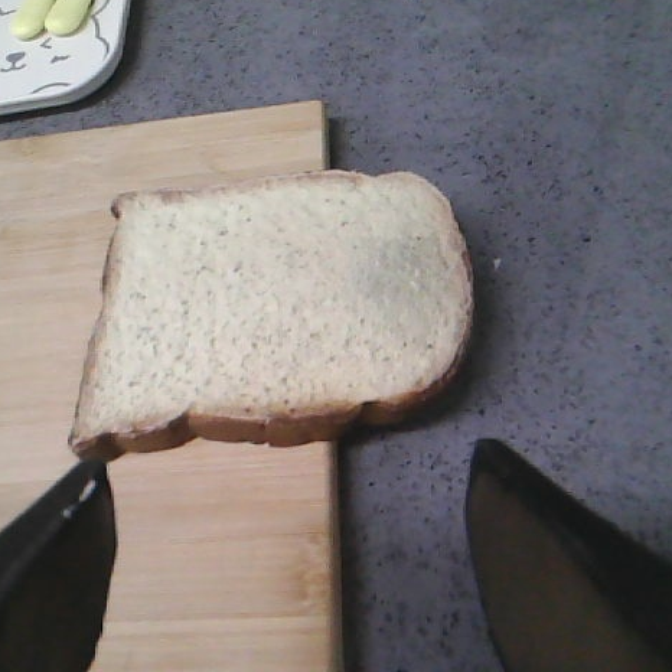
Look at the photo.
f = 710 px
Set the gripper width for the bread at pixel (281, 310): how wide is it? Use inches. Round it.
That'd be about 5in.
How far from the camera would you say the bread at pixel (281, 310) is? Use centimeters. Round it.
I'd say 25cm.
